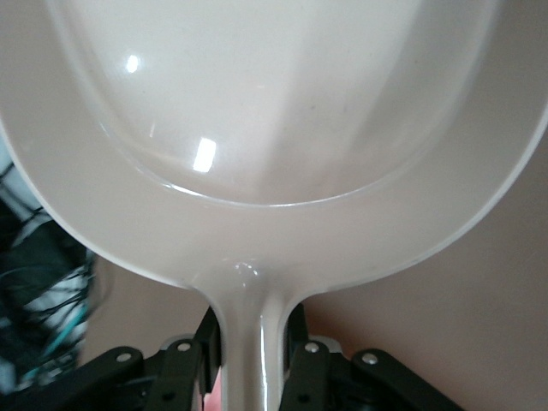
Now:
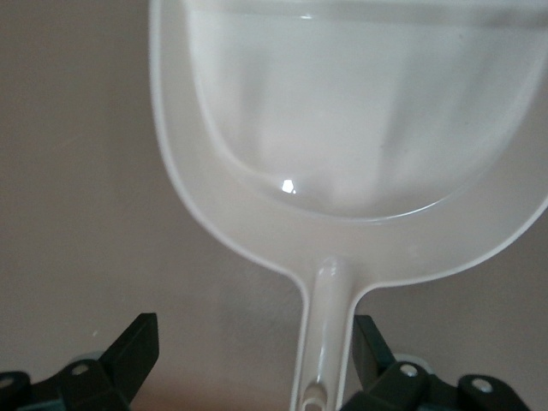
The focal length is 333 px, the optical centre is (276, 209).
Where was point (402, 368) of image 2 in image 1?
on the gripper
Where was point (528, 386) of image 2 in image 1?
out of view
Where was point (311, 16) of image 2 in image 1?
out of view
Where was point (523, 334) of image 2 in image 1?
out of view
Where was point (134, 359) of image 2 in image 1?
on the gripper
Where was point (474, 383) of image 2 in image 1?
on the gripper
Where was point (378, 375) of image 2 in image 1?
on the gripper
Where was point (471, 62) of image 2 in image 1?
out of view
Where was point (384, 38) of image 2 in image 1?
out of view
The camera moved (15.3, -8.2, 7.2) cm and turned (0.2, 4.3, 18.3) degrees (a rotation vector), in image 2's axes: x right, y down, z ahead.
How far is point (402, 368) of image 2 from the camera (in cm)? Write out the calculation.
In image 1: it moves with the camera, so can't triangulate
Estimated depth ≈ 10.6 cm
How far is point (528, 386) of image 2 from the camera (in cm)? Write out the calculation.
In image 1: out of view, so can't triangulate
Estimated depth ≈ 26.2 cm
